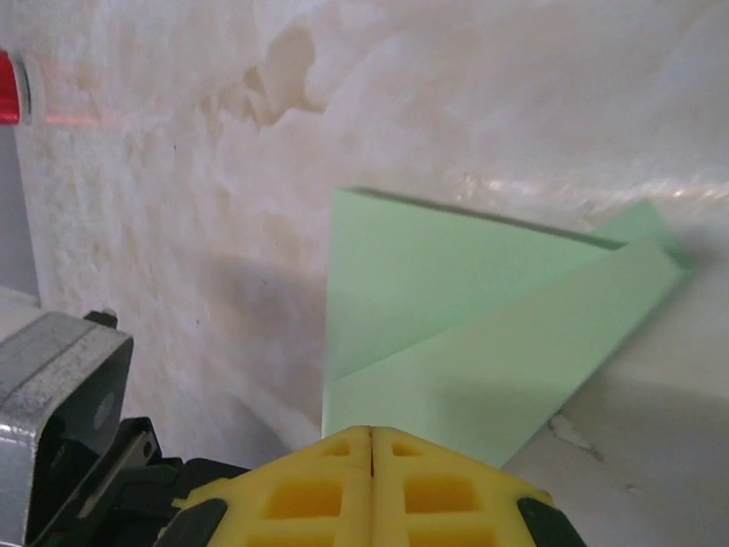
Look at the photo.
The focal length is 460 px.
Q: What's the front-to-back distance from point (582, 405) to the folded paper seen at (459, 330), relative to the camera? In cm, please. No need to be exact. Just the number.
A: 2
Q: What's the front-to-back distance from point (396, 148) to point (160, 220), relative to the camera? In cm, please. No need to be exact. Just the number.
A: 12
Q: What's the front-to-back distance from point (445, 482) to point (481, 304), relative to the camera? In cm, please. No need to be exact. Just the number.
A: 4
Q: What's the front-to-back distance from point (496, 183) to point (9, 154), relative to the camera? In cm, please. No need to be exact. Just the number.
A: 45
